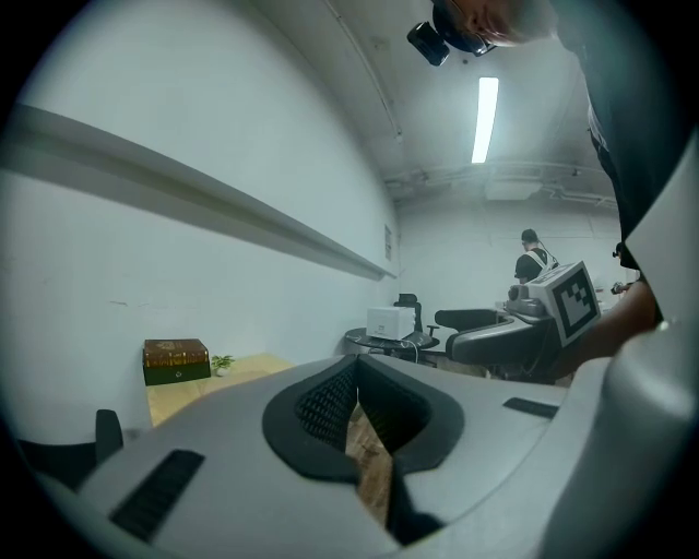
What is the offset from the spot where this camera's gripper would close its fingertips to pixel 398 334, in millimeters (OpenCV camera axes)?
(347, 384, 1091)

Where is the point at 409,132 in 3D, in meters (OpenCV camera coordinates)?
(0.735, -1.869, 1.649)

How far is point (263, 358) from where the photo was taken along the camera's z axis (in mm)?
735

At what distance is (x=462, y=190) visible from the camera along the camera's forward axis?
2638 mm

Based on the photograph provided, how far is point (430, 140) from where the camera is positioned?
5.606 ft

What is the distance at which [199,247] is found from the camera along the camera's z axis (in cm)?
54.4

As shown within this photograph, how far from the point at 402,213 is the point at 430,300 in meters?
1.827

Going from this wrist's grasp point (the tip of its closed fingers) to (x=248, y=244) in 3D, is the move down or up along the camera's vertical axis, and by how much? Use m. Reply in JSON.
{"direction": "up", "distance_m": 0.227}

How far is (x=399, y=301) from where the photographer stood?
2604mm

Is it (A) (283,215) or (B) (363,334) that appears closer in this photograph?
(A) (283,215)

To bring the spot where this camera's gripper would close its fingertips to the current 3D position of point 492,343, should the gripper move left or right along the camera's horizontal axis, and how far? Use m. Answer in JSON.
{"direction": "right", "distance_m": 0.105}

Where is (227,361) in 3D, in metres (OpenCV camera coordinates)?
(-0.469, 0.320, 0.498)

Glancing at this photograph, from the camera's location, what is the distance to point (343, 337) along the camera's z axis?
5.136ft

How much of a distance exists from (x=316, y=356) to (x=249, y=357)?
1.909ft

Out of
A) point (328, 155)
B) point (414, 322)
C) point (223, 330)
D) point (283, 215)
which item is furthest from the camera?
point (414, 322)

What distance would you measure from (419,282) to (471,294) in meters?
0.939

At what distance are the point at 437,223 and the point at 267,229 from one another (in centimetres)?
300.6

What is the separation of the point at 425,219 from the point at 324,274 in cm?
256.7

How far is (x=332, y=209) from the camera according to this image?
118.9 centimetres

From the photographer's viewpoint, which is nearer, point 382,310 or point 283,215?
point 283,215

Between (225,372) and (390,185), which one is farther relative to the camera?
(390,185)

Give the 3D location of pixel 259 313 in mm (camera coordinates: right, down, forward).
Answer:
(-494, 194, 806)

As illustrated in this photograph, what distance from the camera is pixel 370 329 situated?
1348 mm

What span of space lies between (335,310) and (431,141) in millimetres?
2485

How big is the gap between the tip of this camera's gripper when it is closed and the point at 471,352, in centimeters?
9.0

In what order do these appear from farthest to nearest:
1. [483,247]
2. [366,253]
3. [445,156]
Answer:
[483,247] > [445,156] > [366,253]

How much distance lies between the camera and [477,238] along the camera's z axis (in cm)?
250.5
